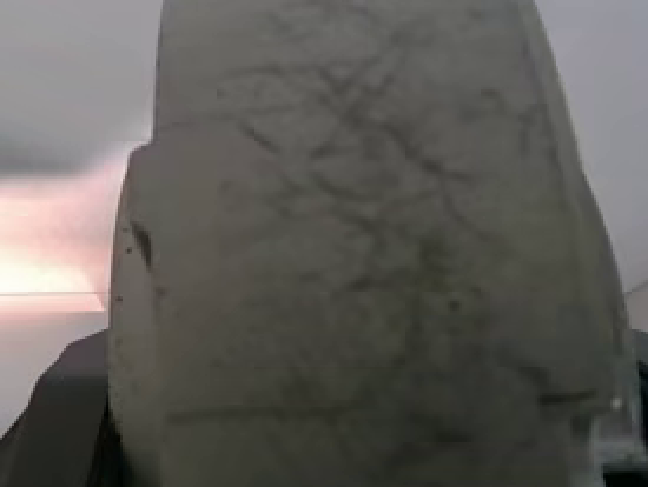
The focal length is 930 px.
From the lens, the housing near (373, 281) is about 64 mm away.
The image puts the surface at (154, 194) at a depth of 68 mm.
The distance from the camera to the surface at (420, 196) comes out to 67 mm.
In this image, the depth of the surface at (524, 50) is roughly 76 mm.
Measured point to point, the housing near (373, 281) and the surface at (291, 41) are 23 mm apart.
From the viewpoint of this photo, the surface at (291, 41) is 76 mm away.
